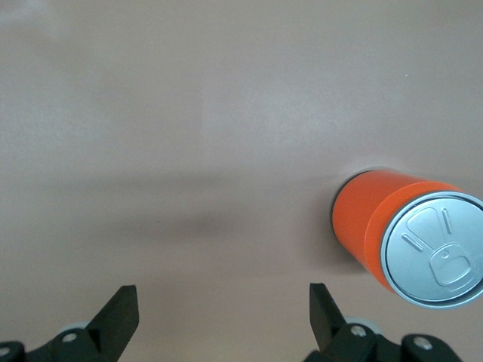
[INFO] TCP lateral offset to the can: 23 centimeters right
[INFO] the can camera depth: 38 centimeters
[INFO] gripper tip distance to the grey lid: 34 centimeters
